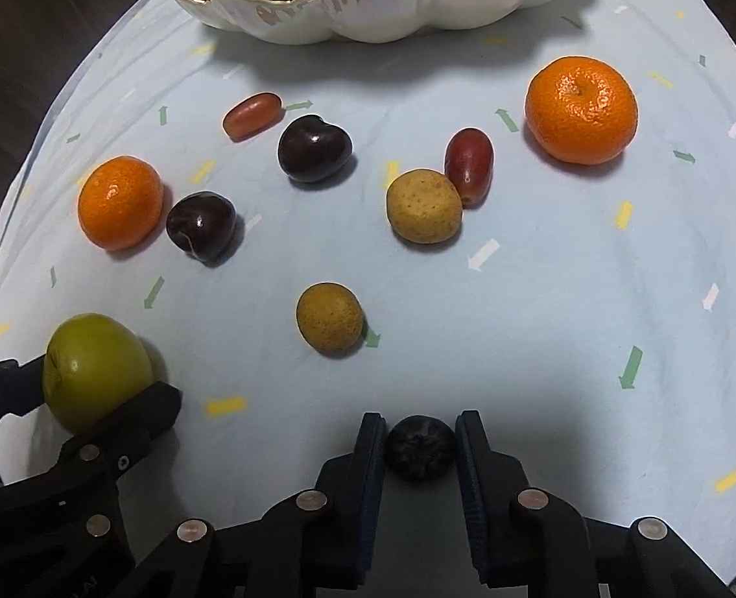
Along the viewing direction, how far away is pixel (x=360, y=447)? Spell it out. ten centimetres
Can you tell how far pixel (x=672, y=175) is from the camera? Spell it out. fourteen centimetres
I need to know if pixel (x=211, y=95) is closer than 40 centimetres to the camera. yes
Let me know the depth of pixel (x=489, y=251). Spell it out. fourteen centimetres
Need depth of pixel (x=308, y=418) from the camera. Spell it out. thirteen centimetres
